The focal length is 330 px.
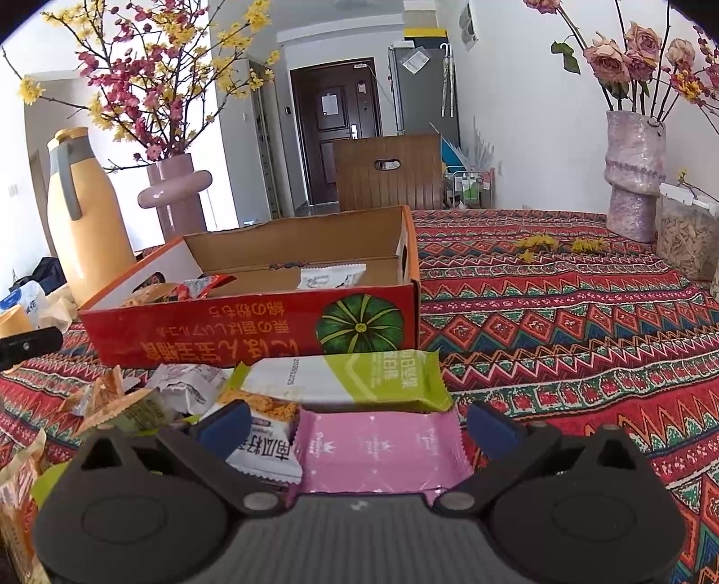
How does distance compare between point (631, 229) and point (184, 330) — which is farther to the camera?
point (631, 229)

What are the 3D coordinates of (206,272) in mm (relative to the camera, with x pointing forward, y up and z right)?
(462, 79, -231)

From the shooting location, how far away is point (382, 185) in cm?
113.0

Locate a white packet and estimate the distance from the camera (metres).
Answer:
[265, 454], 0.143 metres

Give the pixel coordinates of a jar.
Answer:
(687, 234)

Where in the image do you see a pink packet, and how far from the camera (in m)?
(377, 449), 0.155 m

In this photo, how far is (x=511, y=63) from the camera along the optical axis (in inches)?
42.85

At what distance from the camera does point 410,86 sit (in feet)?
7.796

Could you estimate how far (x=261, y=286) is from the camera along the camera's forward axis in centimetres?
40.0

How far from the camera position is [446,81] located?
2.294 metres

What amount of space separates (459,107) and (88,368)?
3.081 meters

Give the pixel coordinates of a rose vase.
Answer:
(634,175)

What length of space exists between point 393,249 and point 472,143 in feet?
7.664

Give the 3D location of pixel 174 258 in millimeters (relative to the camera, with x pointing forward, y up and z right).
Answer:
(407, 91, -258)

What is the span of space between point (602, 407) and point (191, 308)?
297 millimetres

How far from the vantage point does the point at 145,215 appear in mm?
2673

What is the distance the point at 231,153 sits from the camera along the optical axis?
2.537m

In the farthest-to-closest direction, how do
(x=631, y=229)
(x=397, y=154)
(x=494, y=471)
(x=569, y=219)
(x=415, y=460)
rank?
1. (x=397, y=154)
2. (x=569, y=219)
3. (x=631, y=229)
4. (x=415, y=460)
5. (x=494, y=471)

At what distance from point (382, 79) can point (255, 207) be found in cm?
249.0

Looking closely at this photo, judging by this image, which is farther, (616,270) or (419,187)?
(419,187)

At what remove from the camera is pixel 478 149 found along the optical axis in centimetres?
200.8
